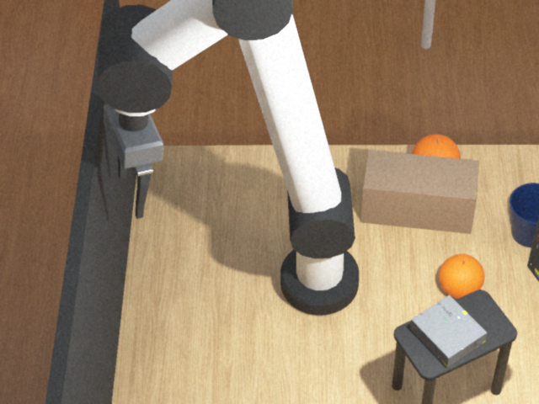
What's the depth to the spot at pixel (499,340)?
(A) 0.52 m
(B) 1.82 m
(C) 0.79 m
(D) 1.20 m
B

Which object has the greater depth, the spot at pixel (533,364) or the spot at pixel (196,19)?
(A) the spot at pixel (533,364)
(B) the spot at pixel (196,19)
A

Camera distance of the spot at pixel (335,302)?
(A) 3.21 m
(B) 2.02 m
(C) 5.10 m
B

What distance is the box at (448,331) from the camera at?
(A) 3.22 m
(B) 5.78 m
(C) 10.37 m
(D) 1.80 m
D

